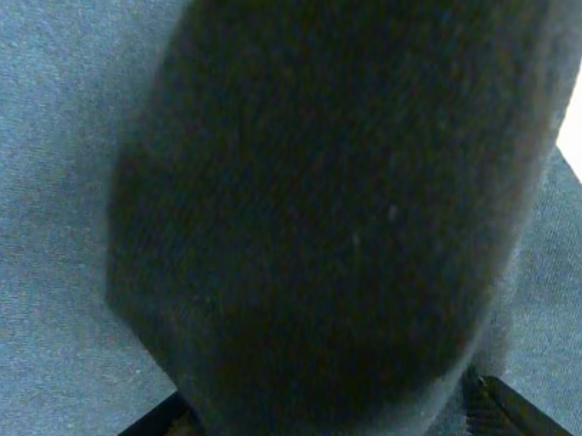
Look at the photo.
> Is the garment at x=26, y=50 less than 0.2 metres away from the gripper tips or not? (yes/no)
yes
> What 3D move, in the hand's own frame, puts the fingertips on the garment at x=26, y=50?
0.062 metres left, 0.065 metres up and 0.024 metres forward
